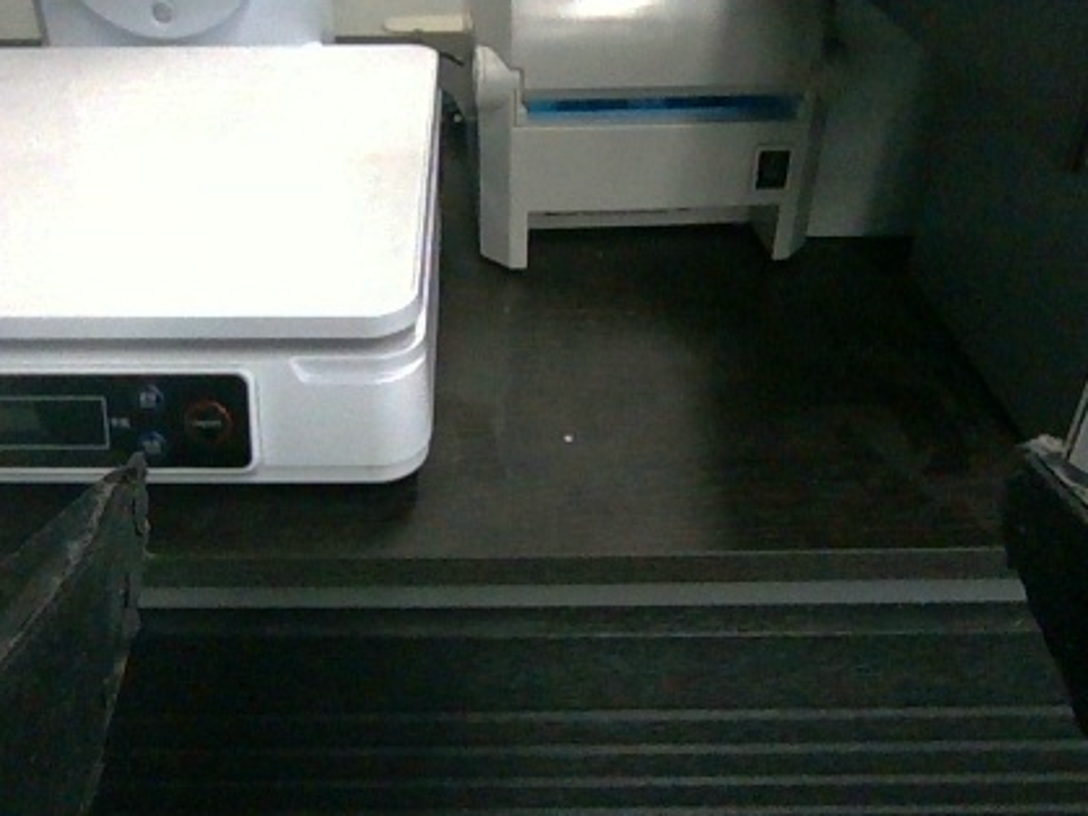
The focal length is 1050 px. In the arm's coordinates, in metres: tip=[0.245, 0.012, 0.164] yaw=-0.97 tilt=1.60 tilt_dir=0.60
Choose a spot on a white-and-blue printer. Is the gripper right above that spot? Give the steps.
White-and-blue printer: pixel (653, 68)
Going straight down, the gripper lands: below the image
Offset right in the image ≈ 0.075 m
Offset up in the image ≈ 0.407 m
Image right, in the arm's axes = (cos(yaw), sin(yaw)) = (cos(-0.97), sin(-0.97)) = (0.565, -0.825)
Image up, in the arm's axes = (-sin(yaw), cos(yaw)) = (0.825, 0.565)
Move = offset right × image right + offset up × image up = 0.075 × (0.565, -0.825) + 0.407 × (0.825, 0.565) = (0.378, 0.168) m
Target = tip + move = (0.245, 0.012) + (0.378, 0.168) = (0.623, 0.180) m
Length of the move = √(0.378² + 0.168²) = 0.414 m
Lined up (within 0.02 m)? 0.414 ≥ 0.02, so no
